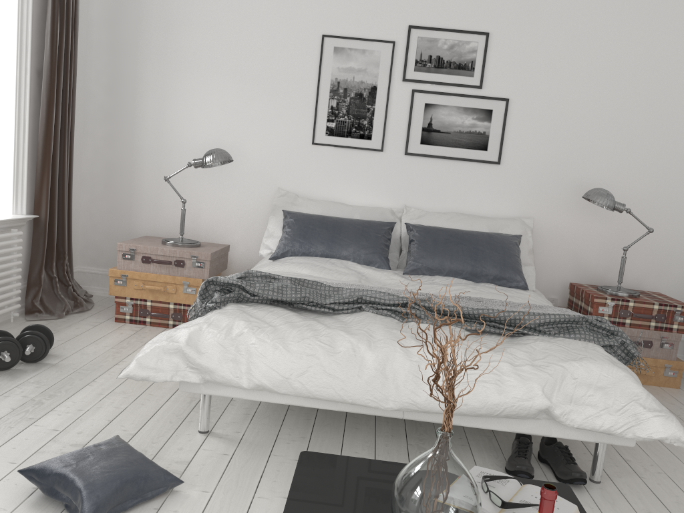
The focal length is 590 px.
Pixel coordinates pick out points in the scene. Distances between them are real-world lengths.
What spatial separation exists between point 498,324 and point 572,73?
250cm

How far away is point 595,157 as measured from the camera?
442cm

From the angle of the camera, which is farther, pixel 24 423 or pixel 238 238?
pixel 238 238

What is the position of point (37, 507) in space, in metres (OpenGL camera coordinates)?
(-0.98, -0.81, -1.91)

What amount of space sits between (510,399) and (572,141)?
2.79 metres

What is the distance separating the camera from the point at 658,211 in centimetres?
445

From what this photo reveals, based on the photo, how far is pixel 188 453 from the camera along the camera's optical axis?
92.9 inches

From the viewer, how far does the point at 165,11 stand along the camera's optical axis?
4.47m

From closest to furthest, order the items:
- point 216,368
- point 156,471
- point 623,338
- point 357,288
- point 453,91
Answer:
1. point 156,471
2. point 216,368
3. point 623,338
4. point 357,288
5. point 453,91

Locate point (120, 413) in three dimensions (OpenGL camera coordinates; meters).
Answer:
(-1.00, -0.71, -2.67)

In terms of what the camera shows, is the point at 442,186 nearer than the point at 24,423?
No

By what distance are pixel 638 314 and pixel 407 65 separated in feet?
7.77

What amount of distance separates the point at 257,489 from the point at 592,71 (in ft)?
12.4

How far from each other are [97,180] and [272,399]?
9.93 ft

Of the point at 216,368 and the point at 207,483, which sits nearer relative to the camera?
the point at 207,483

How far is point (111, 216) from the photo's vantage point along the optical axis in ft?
15.4

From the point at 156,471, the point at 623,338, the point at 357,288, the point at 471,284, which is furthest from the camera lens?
the point at 471,284

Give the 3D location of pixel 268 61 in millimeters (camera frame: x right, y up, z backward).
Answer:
(-553, 1476, -4476)

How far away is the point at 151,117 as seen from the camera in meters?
4.58

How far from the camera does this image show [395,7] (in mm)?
4370

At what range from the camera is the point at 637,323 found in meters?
3.86

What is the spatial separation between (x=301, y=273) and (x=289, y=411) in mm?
1032

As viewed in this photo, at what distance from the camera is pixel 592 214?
4476 mm
